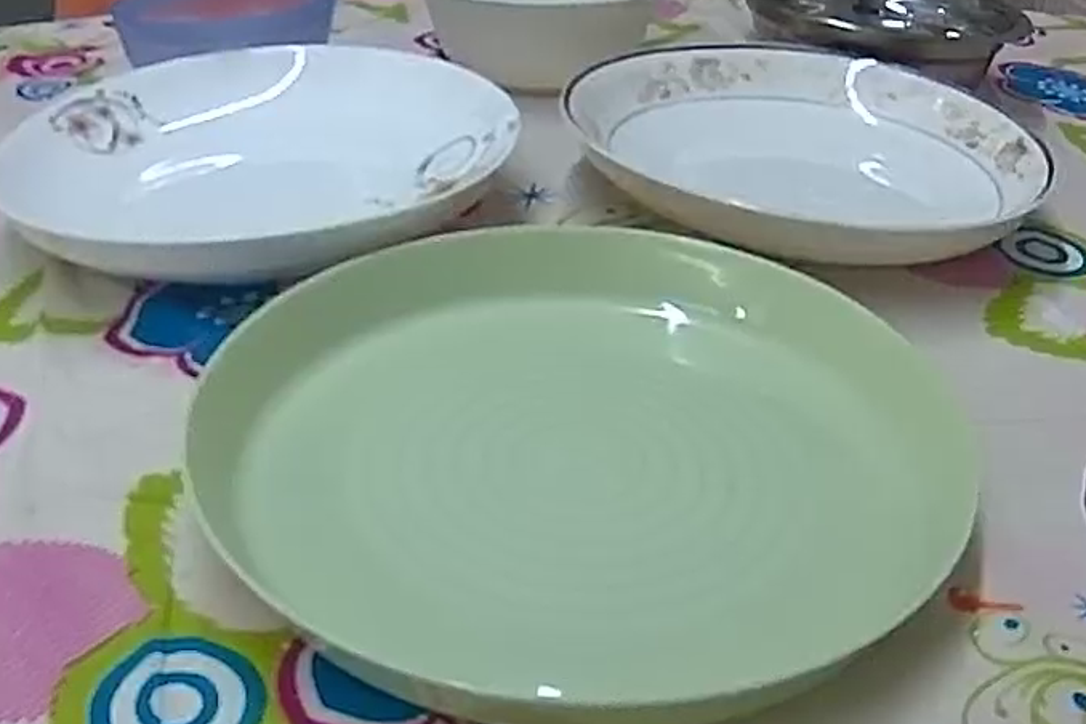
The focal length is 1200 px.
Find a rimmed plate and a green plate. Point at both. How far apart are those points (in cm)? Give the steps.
Rimmed plate: pixel (257, 159), depth ≈ 42.7 cm
Green plate: pixel (542, 476), depth ≈ 27.7 cm
Gap across the image ≈ 15.3 cm
Depth gap = 42.7 - 27.7 = 15.0 cm
Distance = √(gap across the image² + depth gap²) = √(15.3² + 15.0²) = 21.4 cm
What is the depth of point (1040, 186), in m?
0.36
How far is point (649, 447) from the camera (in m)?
0.29
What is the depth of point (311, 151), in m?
0.43
